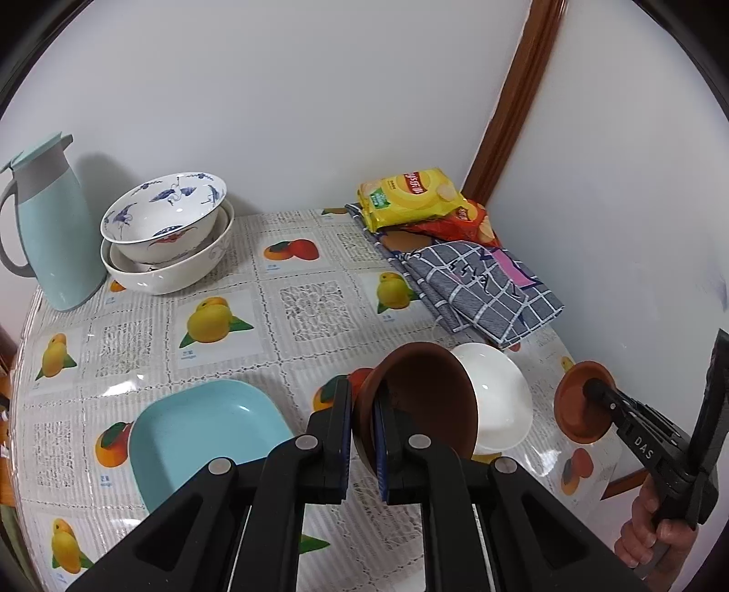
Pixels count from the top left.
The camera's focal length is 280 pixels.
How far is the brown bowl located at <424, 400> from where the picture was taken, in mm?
123 mm.
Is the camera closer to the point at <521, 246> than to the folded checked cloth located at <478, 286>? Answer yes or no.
No.
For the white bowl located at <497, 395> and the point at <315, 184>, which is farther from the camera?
The point at <315, 184>.
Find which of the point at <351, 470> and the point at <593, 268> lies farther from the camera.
The point at <593, 268>.
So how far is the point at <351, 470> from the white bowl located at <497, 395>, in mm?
183 mm.
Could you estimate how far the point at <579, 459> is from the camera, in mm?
272 mm.
